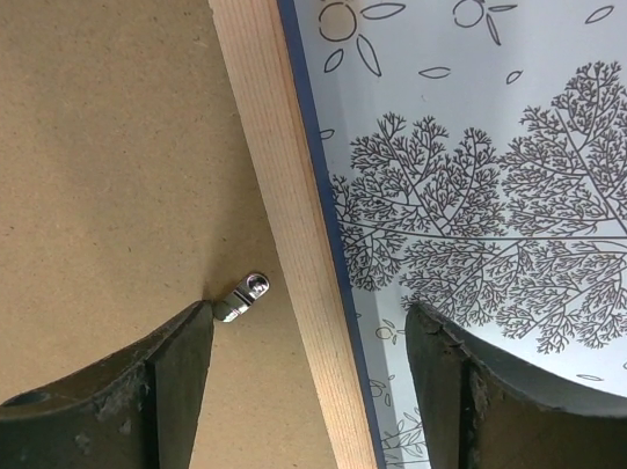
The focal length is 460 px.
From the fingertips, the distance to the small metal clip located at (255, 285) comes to 0.8 in.
